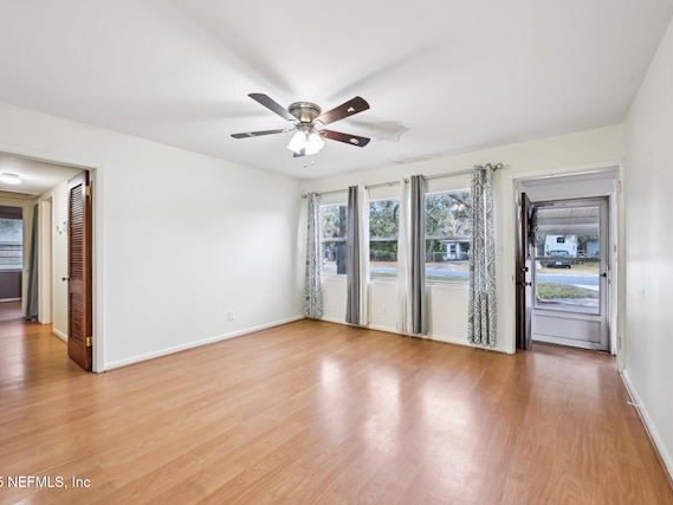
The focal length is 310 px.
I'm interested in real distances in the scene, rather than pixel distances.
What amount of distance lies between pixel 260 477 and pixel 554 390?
8.78ft

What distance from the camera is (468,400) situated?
2686 mm

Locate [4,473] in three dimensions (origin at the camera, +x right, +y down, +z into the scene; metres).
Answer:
(-1.93, 1.29, 1.83)

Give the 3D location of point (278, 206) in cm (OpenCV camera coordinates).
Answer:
(-101, -80, 546)

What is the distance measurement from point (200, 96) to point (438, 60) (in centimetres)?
191

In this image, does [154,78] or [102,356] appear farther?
[102,356]

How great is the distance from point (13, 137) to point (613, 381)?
20.0 ft

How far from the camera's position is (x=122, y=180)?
353 cm

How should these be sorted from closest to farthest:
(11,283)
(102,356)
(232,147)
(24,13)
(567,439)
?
1. (24,13)
2. (567,439)
3. (102,356)
4. (232,147)
5. (11,283)

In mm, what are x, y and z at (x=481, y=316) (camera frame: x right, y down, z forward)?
(1859, 815, 3973)

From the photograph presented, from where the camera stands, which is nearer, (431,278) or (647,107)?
(647,107)

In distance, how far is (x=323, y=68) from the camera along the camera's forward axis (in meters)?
2.24

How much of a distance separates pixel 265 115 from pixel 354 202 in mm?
2447

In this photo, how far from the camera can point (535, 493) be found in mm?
1641

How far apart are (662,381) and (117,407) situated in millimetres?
3955

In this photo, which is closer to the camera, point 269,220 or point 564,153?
point 564,153

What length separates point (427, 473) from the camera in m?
1.81

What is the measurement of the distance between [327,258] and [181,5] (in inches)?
177

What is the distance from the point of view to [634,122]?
8.98 feet

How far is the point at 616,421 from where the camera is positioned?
2335 millimetres

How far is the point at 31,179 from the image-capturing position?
15.9 ft

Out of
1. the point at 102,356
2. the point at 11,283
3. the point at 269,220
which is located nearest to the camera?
the point at 102,356

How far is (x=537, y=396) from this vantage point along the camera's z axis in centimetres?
275
